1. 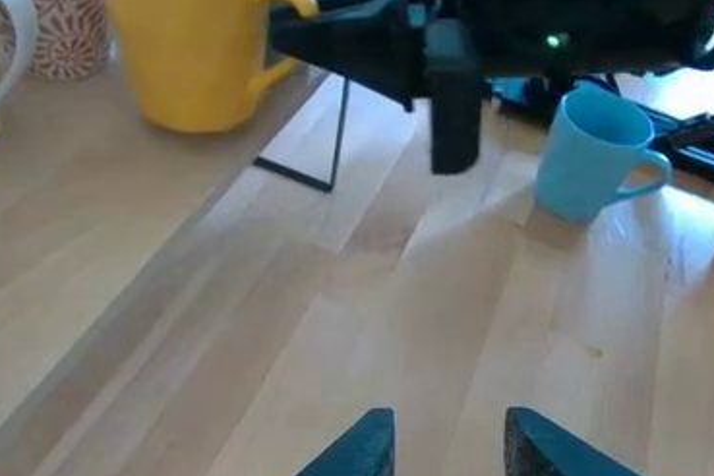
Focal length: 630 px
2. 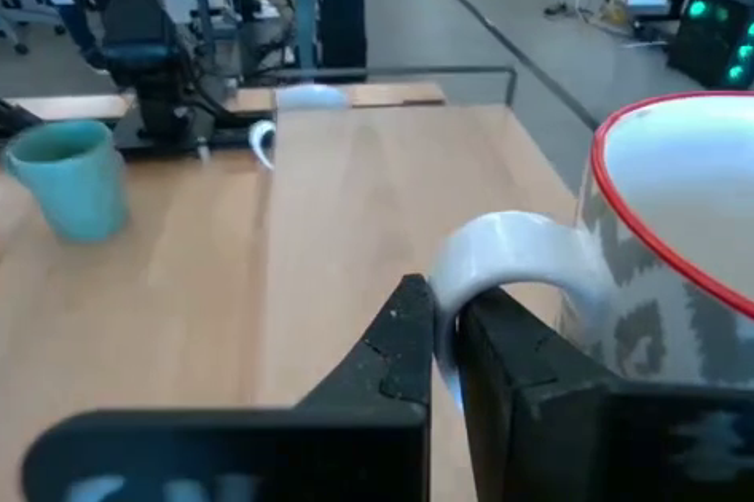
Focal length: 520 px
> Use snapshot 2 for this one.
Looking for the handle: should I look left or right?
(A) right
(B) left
(A)
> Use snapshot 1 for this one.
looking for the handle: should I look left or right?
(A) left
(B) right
(A)
